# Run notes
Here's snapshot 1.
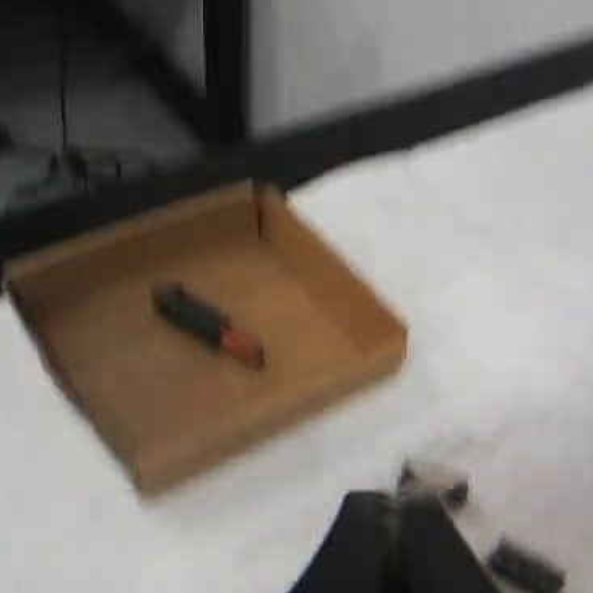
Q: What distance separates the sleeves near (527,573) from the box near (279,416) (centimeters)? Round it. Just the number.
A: 14
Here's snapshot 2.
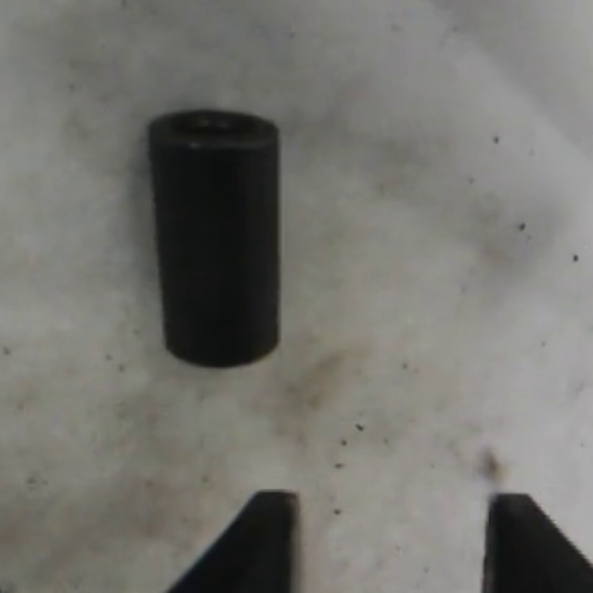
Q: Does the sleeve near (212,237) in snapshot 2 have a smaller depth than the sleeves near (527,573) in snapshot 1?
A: Yes.
